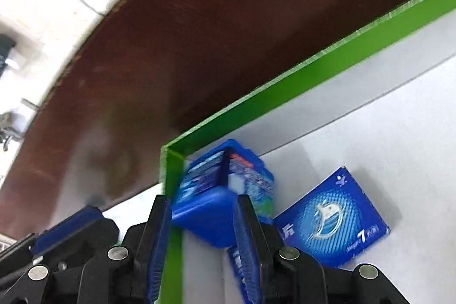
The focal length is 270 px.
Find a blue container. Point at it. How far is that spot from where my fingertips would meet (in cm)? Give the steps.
Where the fingertips would meet: pixel (202, 207), depth ~ 12.9 cm
Blue container: pixel (230, 170), depth ~ 16.6 cm
Ahead = object depth - fingertip depth = 16.6 - 12.9 = 3.7 cm
Right of the fingertips ~ 1.7 cm
Down from the fingertips ~ -1.3 cm
Distance = sqrt(ahead**2 + right**2 + down**2) = sqrt(3.7**2 + 1.7**2 + (-1.3)**2) = 4.3 cm
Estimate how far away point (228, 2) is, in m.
0.14
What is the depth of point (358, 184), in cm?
14.3
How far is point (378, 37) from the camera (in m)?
0.13
